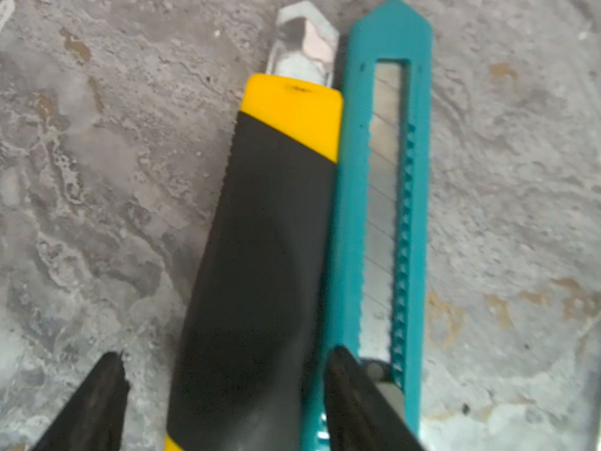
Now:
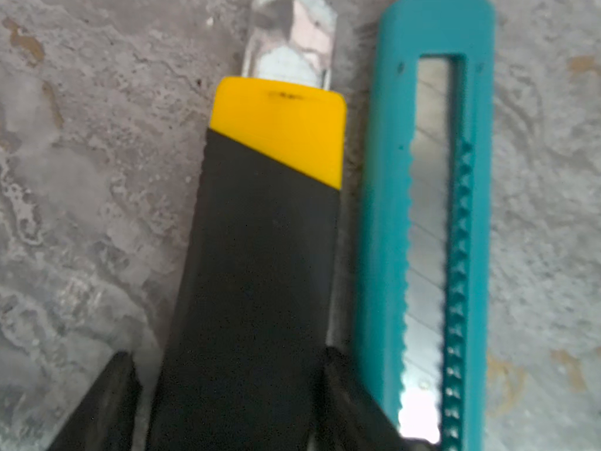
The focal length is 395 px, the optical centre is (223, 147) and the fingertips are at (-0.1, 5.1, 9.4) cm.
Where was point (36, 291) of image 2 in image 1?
[77, 241]
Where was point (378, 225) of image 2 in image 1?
[345, 186]
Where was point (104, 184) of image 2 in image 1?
[133, 157]
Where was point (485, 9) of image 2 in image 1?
[425, 27]
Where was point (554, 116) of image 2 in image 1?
[480, 108]
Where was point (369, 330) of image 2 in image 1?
[335, 267]
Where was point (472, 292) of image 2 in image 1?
[413, 239]
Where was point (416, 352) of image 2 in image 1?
[372, 288]
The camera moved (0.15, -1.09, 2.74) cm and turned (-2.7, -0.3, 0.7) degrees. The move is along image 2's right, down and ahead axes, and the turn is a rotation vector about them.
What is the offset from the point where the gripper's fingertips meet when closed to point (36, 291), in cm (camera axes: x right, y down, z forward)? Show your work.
Same point in image 1: (77, 241)
Lens distortion: small
Corrected for the turn = (77, 241) rotated by (2.7, 0.3, -0.7) degrees = (82, 223)
Disparity in y = 223 - 291 = -68 px
Pixels from centre = 223 - 147 = 76 px
Depth = (focal length × move down - pixels from centre × move ahead) / disparity = (395 × (-1.09) - 76 × 2.74) / (-68) = (-430.55 - 208.24) / (-68) = -638.79 / (-68) = 9.4 cm
Right of the camera ≈ -4.4 cm
Down from the camera ≈ 3.2 cm
Offset = (right, down, depth) - fingertips = (-4.4, 3.2, 9.4) - (-0.1, 5.1, 9.4) = (-4.3, -1.9, 0.0) cm
Between the fingers? maybe
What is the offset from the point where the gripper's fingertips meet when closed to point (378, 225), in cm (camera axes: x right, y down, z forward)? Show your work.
Same point in image 1: (345, 186)
Lens distortion: small
Corrected for the turn = (345, 186) rotated by (2.7, 0.3, -0.7) degrees = (347, 166)
Disparity in y = 166 - 225 = -59 px
Pixels from centre = 166 - 147 = 19 px
Depth = (focal length × move down - pixels from centre × move ahead) / disparity = (395 × (-1.09) - 19 × 2.74) / (-59) = (-430.55 - 52.06) / (-59) = -482.61 / (-59) = 8.2 cm
Right of the camera = (x - centre x) × depth / focal length = (378 - 223) × 8.2 / 395 = 3.2 cm
Down from the camera = (y - centre y) × depth / focal length = (225 - 147) × 8.2 / 395 = 1.6 cm
Offset = (right, down, depth) - fingertips = (3.2, 1.6, 8.2) - (-0.1, 5.1, 9.4) = (3.3, -3.5, -1.2) cm
Between the fingers? no
